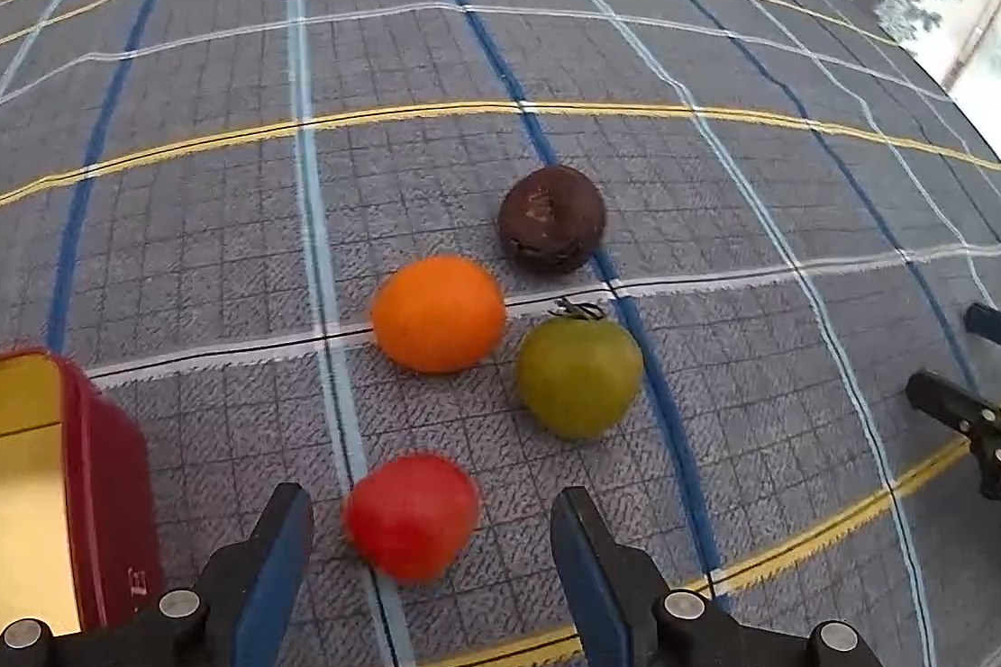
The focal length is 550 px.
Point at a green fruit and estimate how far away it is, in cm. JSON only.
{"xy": [577, 378], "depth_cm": 14.8}
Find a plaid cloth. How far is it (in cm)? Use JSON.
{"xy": [211, 247], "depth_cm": 19.5}
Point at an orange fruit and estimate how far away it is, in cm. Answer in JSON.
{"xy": [438, 312], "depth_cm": 15.5}
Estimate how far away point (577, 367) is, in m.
0.15
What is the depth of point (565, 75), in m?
0.27
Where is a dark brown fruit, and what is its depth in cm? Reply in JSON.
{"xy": [550, 218], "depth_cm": 18.2}
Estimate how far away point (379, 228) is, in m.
0.20
